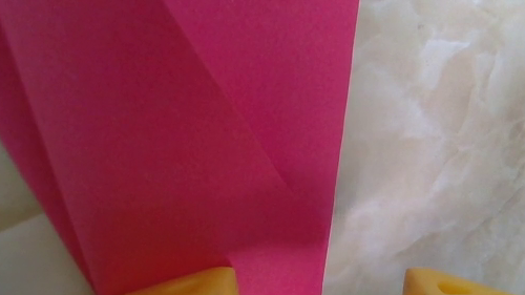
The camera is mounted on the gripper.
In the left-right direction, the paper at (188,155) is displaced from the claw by 2.4 centimeters to the left.
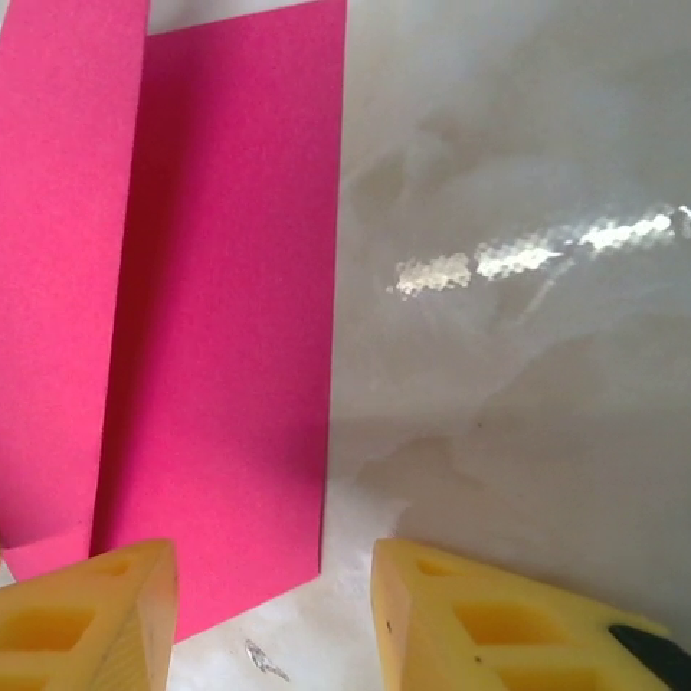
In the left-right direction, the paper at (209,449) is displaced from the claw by 1.3 centimeters to the left.
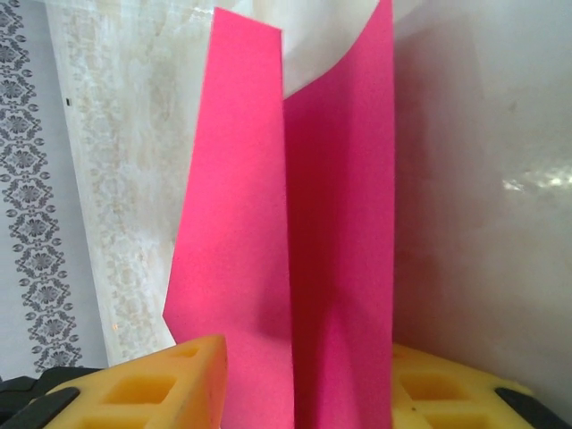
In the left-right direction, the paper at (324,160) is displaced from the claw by 1.0 centimeters to the right.
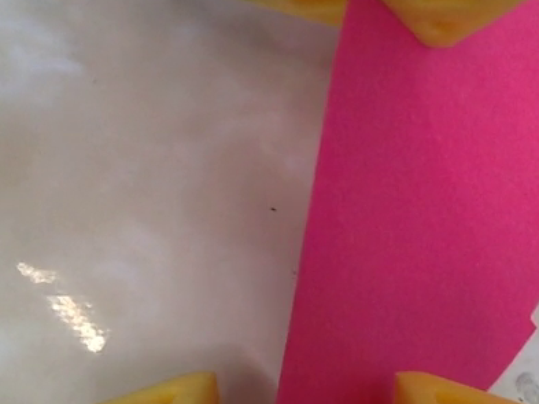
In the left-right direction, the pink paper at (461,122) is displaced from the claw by 3.2 centimeters to the right.
